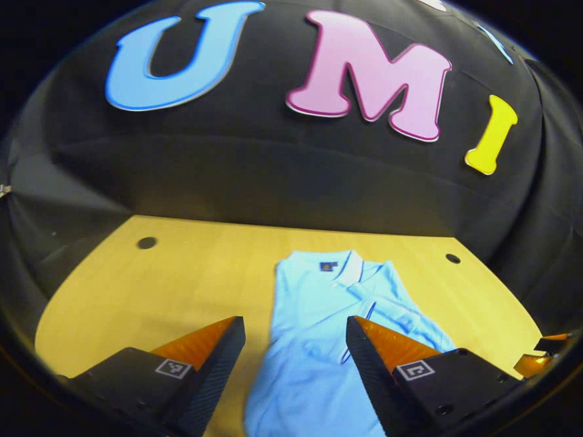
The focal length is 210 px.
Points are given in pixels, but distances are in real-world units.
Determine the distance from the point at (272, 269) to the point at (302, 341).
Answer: 182 millimeters
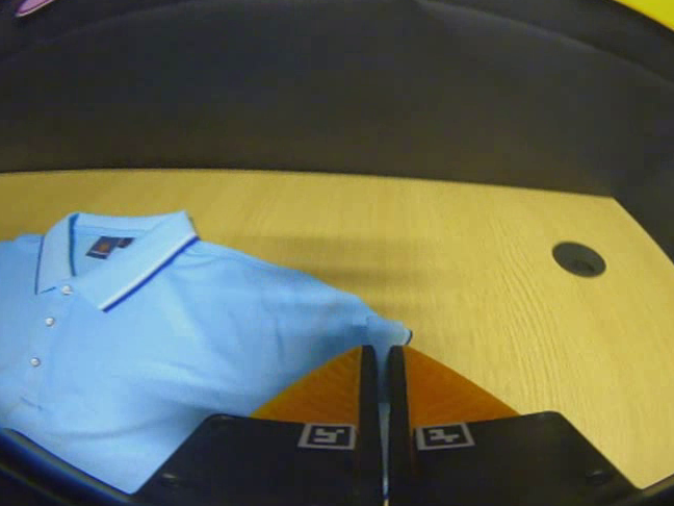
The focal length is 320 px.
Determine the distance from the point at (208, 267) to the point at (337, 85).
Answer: 200 millimeters
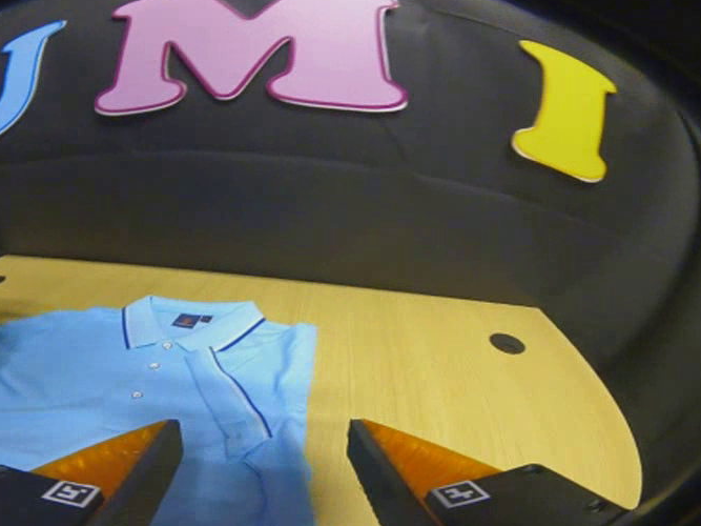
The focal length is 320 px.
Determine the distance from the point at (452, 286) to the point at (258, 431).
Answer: 401 millimeters
